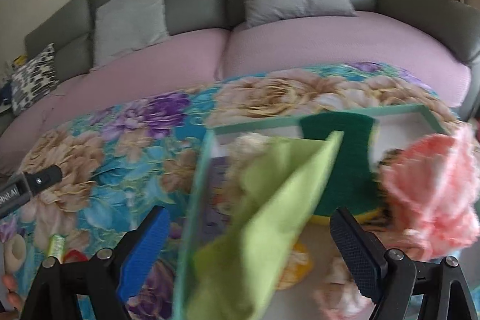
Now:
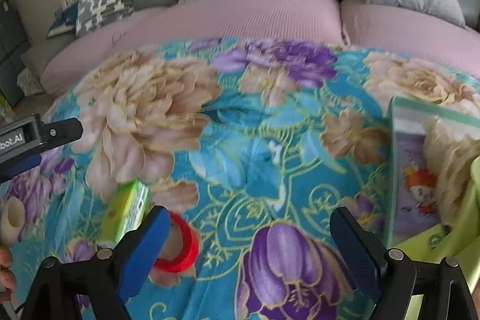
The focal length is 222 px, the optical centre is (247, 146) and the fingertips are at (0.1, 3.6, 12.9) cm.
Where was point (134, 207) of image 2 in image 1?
[55, 253]
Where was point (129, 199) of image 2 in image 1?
[51, 248]
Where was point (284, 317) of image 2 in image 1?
[140, 312]
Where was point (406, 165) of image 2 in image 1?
[217, 186]
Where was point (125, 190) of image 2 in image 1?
[50, 241]
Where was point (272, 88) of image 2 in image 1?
[134, 147]
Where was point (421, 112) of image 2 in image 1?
[239, 133]
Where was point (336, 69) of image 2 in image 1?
[185, 114]
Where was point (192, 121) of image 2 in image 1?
[86, 186]
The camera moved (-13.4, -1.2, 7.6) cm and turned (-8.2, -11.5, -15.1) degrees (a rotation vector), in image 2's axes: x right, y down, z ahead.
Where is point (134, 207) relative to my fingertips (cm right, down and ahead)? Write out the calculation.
In image 1: (55, 253)
Lens distortion: too large to triangulate
Depth ≈ 16.9 cm
Right of the camera ≈ -9.8 cm
Down from the camera ≈ 5.3 cm
Offset = (right, down, depth) − fingertips = (-9.8, 5.3, 16.9) − (0.1, 3.6, 12.9) = (-9.9, 1.7, 4.0) cm
Would the fingertips close on that exact spot? no
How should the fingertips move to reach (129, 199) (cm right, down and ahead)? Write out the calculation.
In image 1: (51, 248)
Lens distortion: too large to triangulate
Depth ≈ 16.9 cm
Right of the camera ≈ -10.2 cm
Down from the camera ≈ 4.6 cm
Offset = (right, down, depth) − fingertips = (-10.2, 4.6, 16.9) − (0.1, 3.6, 12.9) = (-10.3, 1.0, 4.0) cm
Would the fingertips close on that exact spot? no
